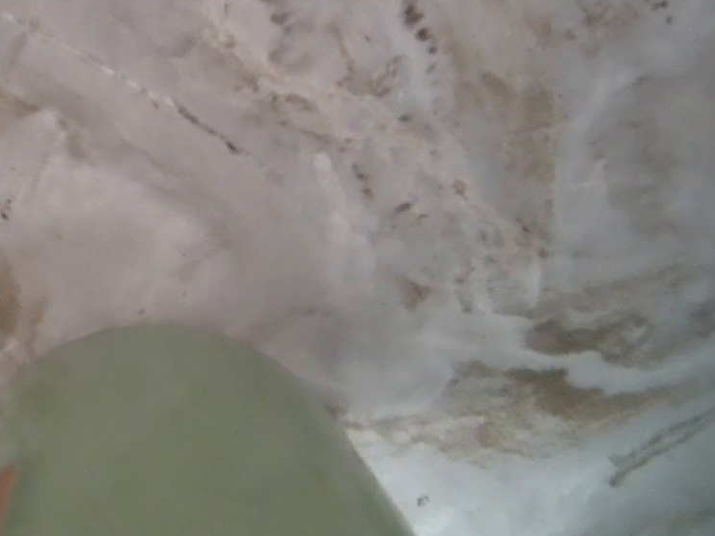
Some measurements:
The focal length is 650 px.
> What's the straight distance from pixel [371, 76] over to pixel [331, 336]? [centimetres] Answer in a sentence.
Pixel [371, 76] and pixel [331, 336] sit about 4.4 centimetres from each other.
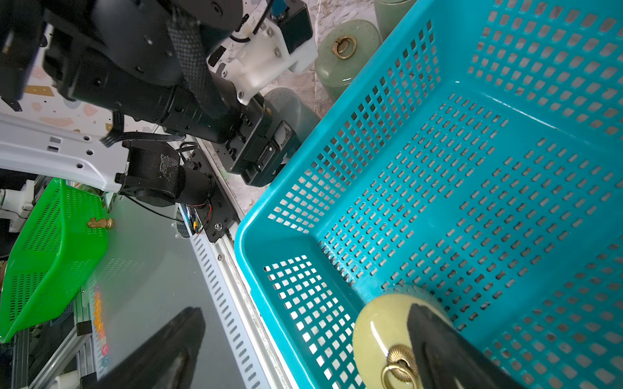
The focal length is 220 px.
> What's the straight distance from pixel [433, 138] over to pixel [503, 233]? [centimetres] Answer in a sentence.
Pixel [433, 138] and pixel [503, 233] sit about 11.8 centimetres from each other.
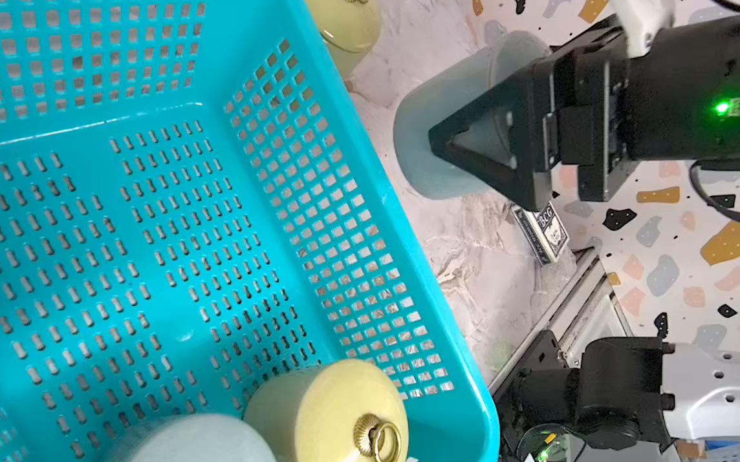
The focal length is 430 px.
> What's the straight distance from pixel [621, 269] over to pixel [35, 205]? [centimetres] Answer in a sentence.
Pixel [621, 269] and pixel [35, 205] sit about 72.1 centimetres from each other.
